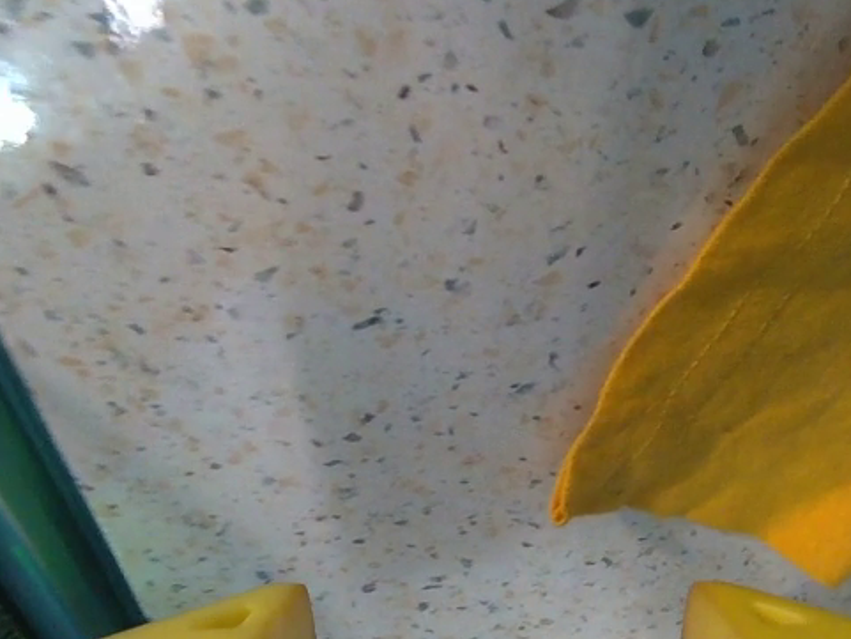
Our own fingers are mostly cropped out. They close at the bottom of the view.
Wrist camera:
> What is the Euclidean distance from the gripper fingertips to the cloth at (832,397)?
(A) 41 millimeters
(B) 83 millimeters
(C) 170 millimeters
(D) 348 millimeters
(B) 83 millimeters
